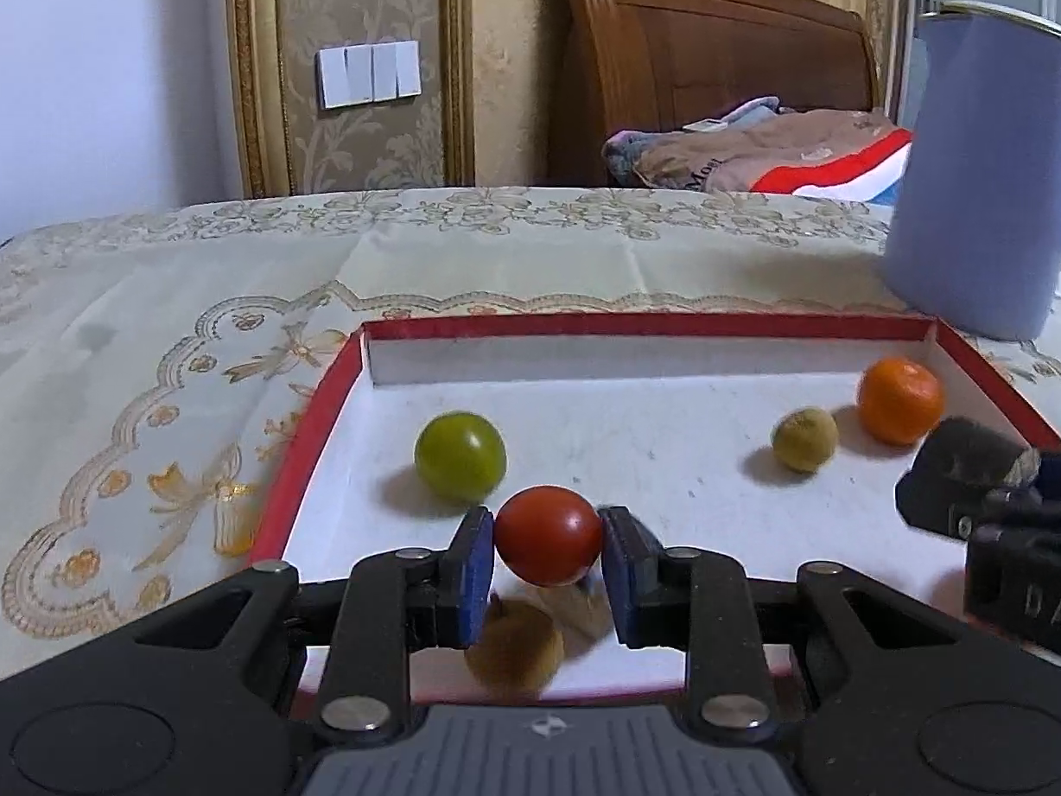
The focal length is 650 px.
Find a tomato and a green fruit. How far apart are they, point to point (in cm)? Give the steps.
Tomato: pixel (545, 527), depth ~ 13.9 cm
Green fruit: pixel (459, 449), depth ~ 23.7 cm
Difference in the image plane ~ 3.2 cm
Depth difference = 23.7 - 13.9 = 9.8 cm
Total distance = sqrt(difference in the image plane**2 + depth difference**2) = sqrt(3.2**2 + 9.8**2) = 10.3 cm
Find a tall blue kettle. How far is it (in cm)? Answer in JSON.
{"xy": [996, 196], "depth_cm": 35.7}
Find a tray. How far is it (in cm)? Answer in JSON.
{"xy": [656, 414], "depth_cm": 30.1}
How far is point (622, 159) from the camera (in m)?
1.148
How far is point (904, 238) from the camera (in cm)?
43.1
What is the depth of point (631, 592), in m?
0.102
